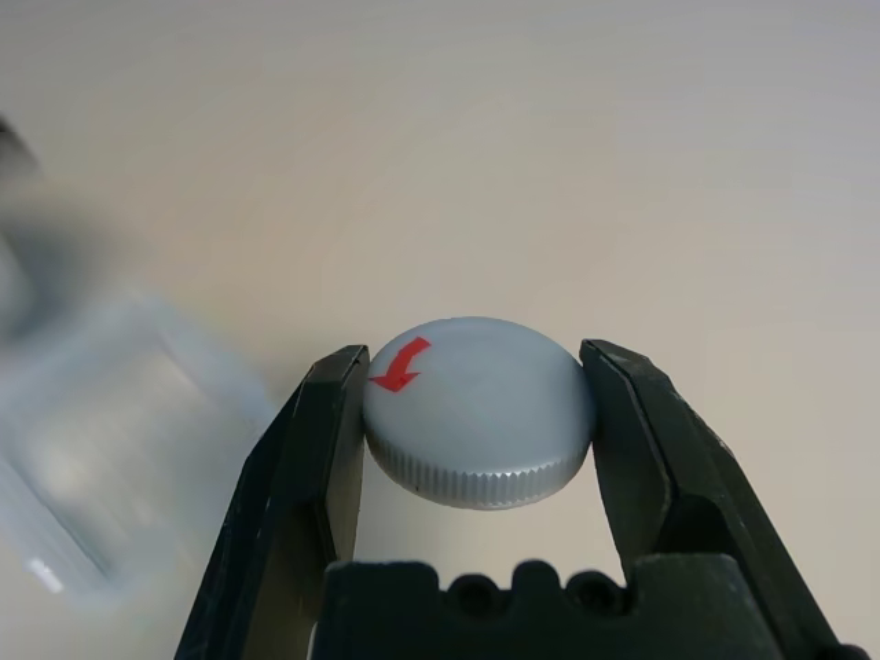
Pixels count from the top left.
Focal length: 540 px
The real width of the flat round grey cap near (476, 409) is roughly forty-eight millimetres.
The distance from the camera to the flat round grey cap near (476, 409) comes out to one hundred nine millimetres.
